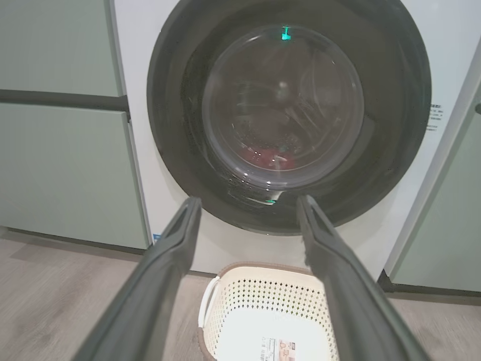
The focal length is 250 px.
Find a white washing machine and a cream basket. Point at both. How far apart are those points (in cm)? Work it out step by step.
White washing machine: at (295, 92), depth ≈ 45.4 cm
Cream basket: at (264, 309), depth ≈ 62.0 cm
Offset across the image ≈ 50.0 cm
Depth offset = 62.0 - 45.4 = 16.6 cm
Straight-line distance = sqrt(offset across the image^2 + depth offset^2) = sqrt(50.0^2 + 16.6^2) = 52.7 cm
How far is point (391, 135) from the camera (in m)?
0.42
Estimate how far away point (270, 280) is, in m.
0.59
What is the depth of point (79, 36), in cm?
43.1
